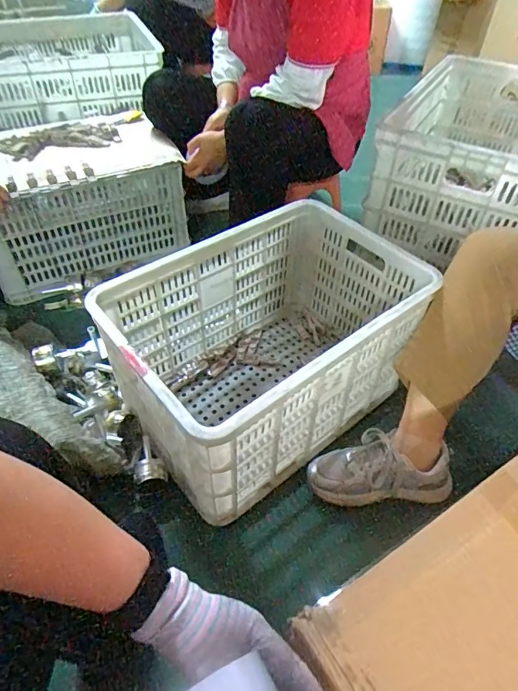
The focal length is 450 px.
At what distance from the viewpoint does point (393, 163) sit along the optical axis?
106.8cm

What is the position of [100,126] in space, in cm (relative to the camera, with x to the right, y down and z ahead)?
(-47.5, -65.4, 133.4)

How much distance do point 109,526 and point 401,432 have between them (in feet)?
1.89

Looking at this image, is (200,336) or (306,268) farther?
(306,268)

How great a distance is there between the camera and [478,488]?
484 millimetres

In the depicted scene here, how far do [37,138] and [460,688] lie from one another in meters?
1.45

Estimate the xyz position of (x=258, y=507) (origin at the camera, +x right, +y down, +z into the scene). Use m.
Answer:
(-0.002, 0.296, 0.813)

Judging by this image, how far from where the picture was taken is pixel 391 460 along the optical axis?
78.3cm

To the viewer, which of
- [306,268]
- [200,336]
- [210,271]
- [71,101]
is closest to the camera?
[210,271]

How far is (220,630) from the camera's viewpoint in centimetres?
36.4

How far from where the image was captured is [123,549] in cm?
35.7

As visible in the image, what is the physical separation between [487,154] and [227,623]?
1001 millimetres

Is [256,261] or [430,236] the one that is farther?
[430,236]

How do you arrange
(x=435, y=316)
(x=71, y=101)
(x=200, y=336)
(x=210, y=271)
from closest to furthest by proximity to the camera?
(x=435, y=316), (x=210, y=271), (x=200, y=336), (x=71, y=101)

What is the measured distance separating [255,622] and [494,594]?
0.730 ft

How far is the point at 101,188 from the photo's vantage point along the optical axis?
3.902 ft

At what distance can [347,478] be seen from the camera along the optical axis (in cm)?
79.8

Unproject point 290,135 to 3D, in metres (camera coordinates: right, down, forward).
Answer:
(0.087, -0.574, 1.221)

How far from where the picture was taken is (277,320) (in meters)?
1.15

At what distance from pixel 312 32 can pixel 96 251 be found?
31.08 inches

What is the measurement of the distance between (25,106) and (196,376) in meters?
1.25

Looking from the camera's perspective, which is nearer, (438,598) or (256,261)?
(438,598)

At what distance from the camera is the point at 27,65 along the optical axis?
4.910 ft
